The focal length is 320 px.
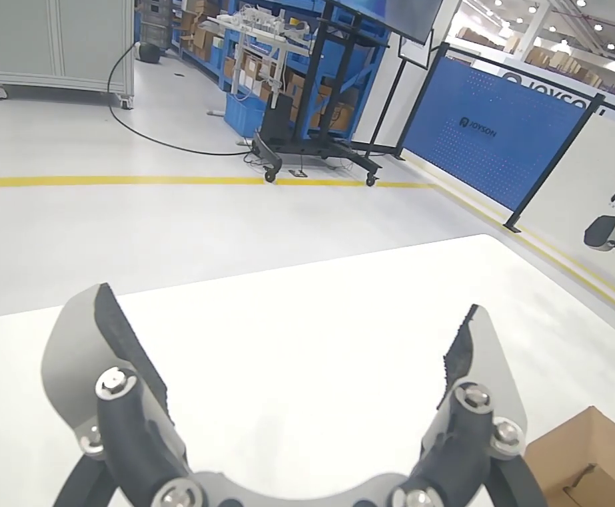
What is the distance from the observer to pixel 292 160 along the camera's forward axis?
2.700 metres

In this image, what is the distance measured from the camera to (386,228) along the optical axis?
2157 millimetres

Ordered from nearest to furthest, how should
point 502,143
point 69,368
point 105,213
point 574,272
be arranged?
1. point 69,368
2. point 105,213
3. point 574,272
4. point 502,143

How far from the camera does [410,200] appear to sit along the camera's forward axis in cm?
276.5

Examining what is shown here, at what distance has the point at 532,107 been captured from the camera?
2746 mm

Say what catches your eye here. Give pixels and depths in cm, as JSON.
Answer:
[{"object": "carton", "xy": [600, 480], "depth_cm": 20.3}]

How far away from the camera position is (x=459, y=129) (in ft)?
10.748

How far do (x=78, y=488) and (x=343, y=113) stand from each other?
132.78 inches

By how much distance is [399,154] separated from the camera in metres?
3.872

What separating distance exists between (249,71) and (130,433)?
3831 millimetres

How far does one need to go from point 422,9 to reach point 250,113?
1435 mm

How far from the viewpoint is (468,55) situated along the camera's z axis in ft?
10.336

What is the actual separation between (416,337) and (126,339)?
1.193 feet

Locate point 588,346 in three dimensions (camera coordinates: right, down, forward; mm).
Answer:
(473, 154, 506)

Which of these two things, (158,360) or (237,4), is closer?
(158,360)

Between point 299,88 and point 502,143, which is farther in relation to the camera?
point 502,143

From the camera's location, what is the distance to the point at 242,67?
3446 mm

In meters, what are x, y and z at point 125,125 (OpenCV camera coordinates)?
(-1.311, -0.926, 2.343)
